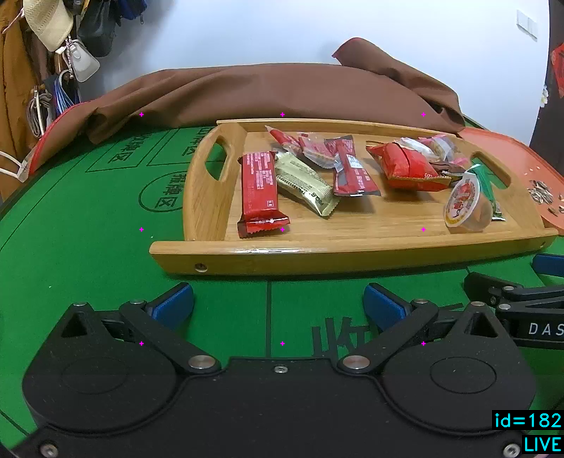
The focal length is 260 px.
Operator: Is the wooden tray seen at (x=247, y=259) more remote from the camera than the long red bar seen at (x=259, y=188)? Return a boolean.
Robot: False
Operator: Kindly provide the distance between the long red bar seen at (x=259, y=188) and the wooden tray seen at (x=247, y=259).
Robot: 2.5 in.
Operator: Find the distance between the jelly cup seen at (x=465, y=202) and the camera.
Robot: 7.1 in.
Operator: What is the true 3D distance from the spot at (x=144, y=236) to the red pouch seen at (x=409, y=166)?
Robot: 9.5 in.
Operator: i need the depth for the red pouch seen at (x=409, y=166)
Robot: 8.5 in.
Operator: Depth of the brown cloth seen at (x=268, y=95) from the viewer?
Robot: 15.6 in.
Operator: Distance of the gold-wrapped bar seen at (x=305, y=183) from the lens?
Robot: 8.6 in.
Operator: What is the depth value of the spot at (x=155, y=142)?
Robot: 14.6 in.
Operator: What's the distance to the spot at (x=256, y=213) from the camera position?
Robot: 7.3 in.
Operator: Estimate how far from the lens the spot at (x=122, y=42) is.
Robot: 27.9 in.
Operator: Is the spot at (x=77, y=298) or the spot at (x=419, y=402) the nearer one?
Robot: The spot at (x=419, y=402).
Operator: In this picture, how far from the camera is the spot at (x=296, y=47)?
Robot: 30.7 in.
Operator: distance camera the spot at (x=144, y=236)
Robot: 8.0 in.
